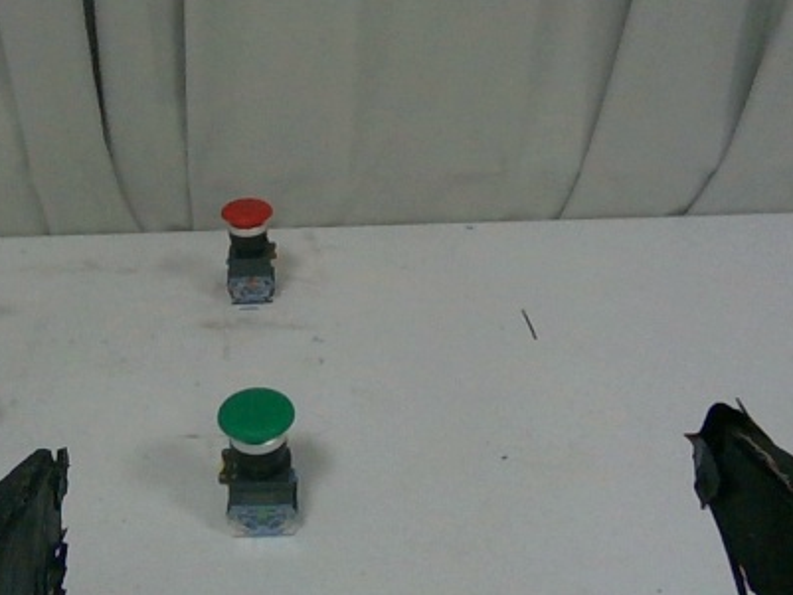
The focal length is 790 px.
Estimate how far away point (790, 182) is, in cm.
68.9
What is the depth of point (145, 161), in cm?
66.3
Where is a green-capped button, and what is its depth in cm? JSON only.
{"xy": [256, 416], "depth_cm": 38.5}
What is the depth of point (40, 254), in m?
0.686
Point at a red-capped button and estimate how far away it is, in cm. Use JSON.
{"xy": [246, 212], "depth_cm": 57.9}
